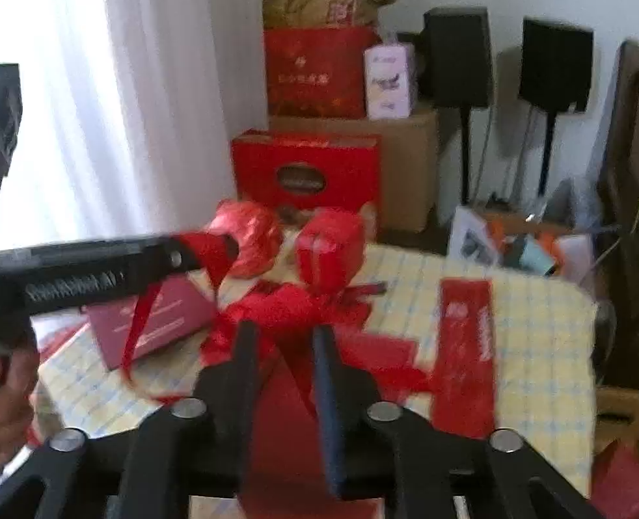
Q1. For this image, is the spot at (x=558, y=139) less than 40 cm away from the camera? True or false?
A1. False

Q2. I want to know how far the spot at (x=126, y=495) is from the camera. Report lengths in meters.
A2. ~0.054 m

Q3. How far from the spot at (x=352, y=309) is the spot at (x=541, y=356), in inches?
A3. ~8.9 in

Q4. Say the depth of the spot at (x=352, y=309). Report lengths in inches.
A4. ~17.9 in

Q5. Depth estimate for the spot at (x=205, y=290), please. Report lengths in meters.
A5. ~0.519 m

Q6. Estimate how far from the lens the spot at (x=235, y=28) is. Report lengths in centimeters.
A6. ~72.4 cm

